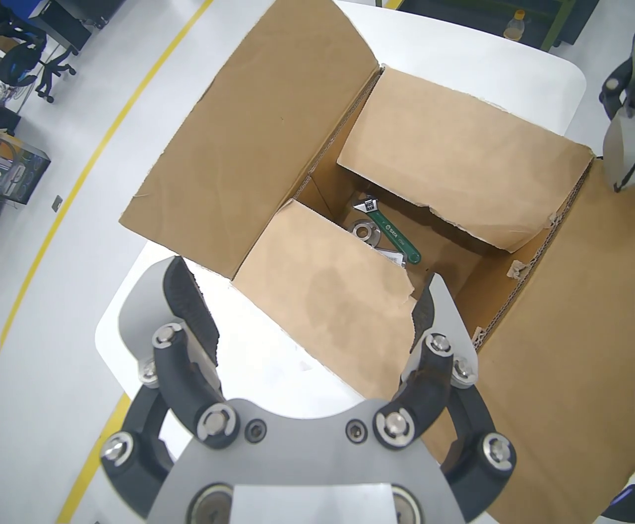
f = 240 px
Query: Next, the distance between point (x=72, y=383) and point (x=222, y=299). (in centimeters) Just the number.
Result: 167.4
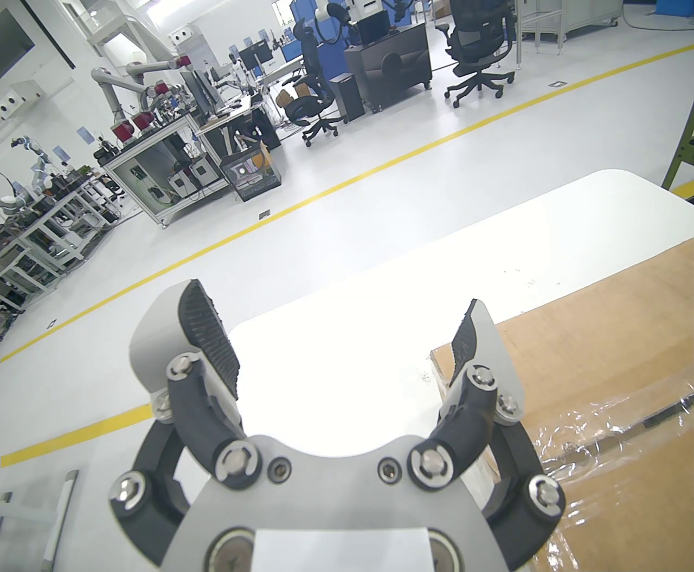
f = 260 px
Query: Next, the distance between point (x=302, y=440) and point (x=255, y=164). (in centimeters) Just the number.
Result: 275.6
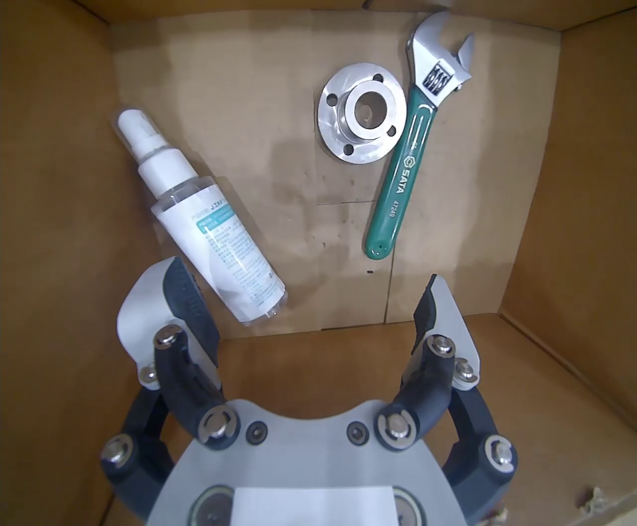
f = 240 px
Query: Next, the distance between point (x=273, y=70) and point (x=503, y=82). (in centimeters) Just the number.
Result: 15.0
